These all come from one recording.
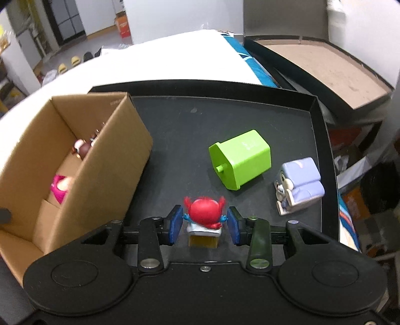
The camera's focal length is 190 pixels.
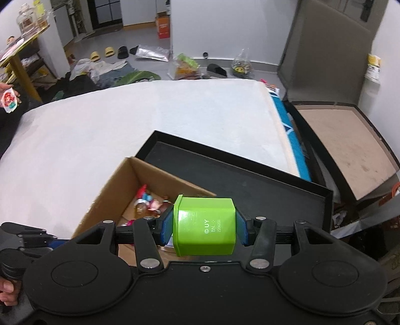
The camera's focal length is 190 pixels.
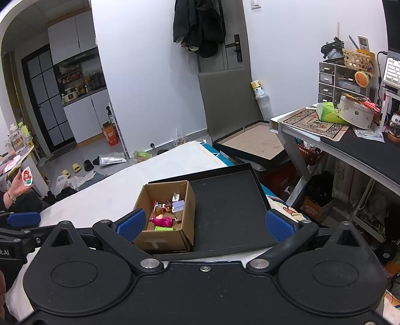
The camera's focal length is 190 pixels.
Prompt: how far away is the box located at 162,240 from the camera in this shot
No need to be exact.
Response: 429 millimetres

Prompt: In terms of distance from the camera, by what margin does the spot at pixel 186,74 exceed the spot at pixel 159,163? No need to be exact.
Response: 828 millimetres

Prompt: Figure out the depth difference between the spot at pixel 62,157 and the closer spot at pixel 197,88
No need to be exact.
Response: 493 millimetres

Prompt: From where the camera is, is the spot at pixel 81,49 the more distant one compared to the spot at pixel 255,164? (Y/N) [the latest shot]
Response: Y

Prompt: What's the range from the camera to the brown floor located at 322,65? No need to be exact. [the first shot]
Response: 400 millimetres

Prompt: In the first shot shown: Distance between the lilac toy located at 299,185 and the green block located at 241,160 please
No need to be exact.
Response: 63 millimetres

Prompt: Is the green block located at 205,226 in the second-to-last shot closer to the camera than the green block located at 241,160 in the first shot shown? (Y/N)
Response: Y

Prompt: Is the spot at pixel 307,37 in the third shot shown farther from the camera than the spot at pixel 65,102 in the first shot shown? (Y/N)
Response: Y

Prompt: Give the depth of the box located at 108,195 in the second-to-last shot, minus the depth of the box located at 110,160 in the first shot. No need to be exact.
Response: 108 millimetres

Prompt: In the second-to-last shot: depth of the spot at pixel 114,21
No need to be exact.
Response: 2087 millimetres

